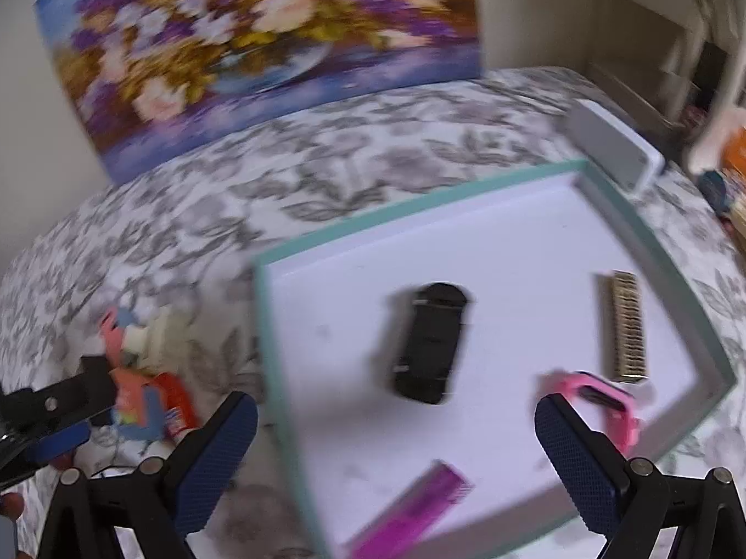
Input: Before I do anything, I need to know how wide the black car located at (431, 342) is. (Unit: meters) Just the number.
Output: 0.032
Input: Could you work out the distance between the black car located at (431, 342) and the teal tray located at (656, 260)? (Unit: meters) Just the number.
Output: 0.196
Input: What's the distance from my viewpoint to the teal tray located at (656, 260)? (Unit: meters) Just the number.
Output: 0.207
